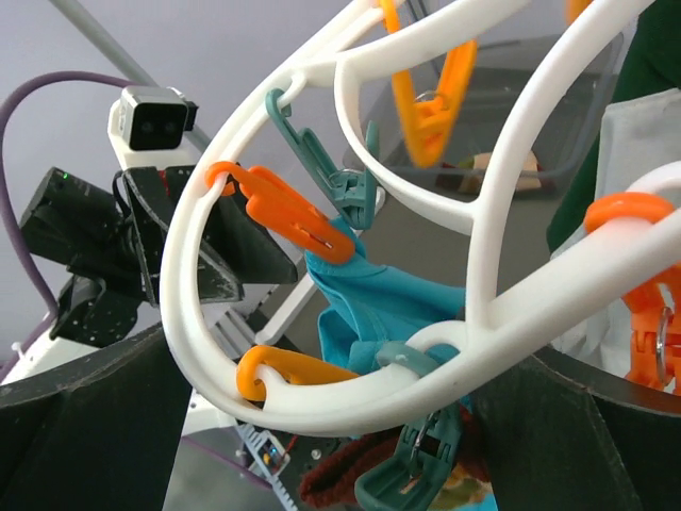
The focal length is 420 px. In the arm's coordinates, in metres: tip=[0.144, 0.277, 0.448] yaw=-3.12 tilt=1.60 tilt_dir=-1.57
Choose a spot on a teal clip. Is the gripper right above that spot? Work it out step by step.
Teal clip: pixel (419, 468)
Spot straight below the gripper: below the picture
Offset right in the picture ≈ 0.024 m
Offset up in the picture ≈ -0.053 m, after correcting for the viewing angle (in raw pixels, the point is above the landing spot)
Picture right, in the arm's axes = (cos(yaw), sin(yaw)) = (cos(-3.12), sin(-3.12)) = (-1.000, -0.022)
Picture up, in the arm's axes = (-sin(yaw), cos(yaw)) = (0.022, -1.000)
Move = offset right × picture right + offset up × picture up = 0.024 × (-1.000, -0.022) + (-0.053) × (0.022, -1.000) = (-0.025, 0.052) m
Goal = tip + move = (0.144, 0.277) + (-0.025, 0.052) = (0.119, 0.329) m
Distance to move = √((-0.025)² + 0.052²) = 0.058 m
Lined up (within 0.02 m)? 0.058 ≥ 0.02, so no
